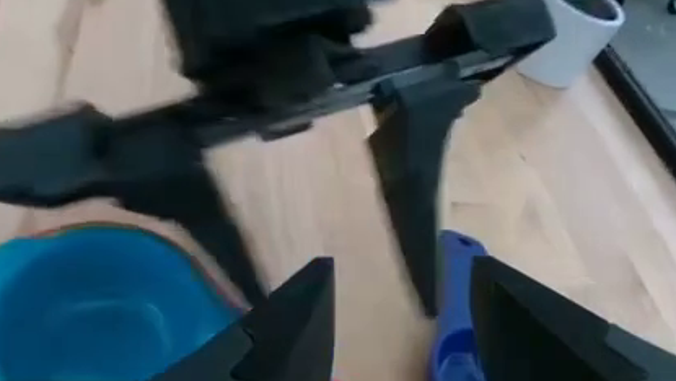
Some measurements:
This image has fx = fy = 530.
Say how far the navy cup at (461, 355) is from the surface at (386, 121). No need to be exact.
approx. 14 cm
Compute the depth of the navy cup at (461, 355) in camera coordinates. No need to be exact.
approx. 26 cm
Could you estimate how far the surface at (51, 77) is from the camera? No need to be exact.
approx. 30 cm
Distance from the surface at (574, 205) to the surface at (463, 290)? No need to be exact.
approx. 16 cm
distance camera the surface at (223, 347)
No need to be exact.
approx. 7 cm
